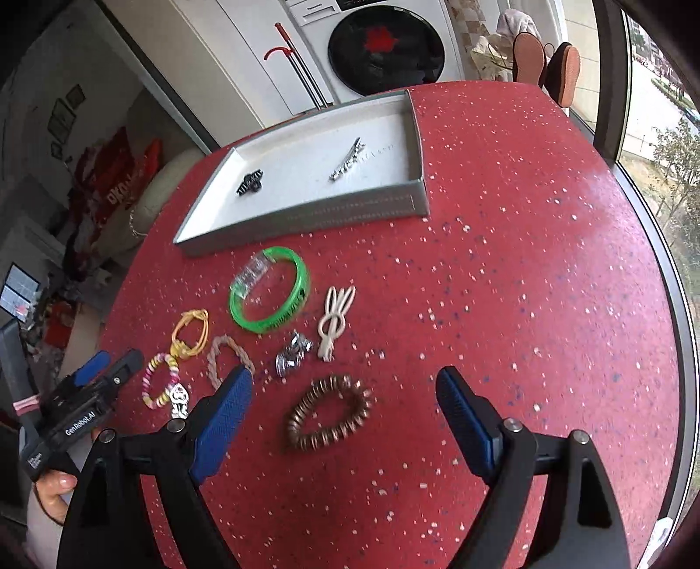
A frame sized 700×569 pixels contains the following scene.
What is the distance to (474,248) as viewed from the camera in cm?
17.1

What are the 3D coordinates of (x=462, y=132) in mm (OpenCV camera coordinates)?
(132, -183, 235)

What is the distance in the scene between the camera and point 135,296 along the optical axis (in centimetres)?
35.6

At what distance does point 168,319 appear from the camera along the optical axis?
0.28 metres

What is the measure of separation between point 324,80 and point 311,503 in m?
1.38

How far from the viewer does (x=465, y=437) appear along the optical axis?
0.08 m

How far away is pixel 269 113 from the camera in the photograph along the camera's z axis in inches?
38.32

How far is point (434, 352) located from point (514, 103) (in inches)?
13.83

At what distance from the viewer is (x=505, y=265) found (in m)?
0.16

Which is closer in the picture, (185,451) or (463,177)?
(185,451)

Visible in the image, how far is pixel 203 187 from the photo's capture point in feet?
1.41

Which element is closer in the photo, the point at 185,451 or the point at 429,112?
the point at 185,451

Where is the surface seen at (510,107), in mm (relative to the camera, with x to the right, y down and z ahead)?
(217, -247, 230)

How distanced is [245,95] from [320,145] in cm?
87.6

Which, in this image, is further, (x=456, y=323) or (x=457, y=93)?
(x=457, y=93)

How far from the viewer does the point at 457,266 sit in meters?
0.17

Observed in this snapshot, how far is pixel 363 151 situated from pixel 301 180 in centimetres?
7.8
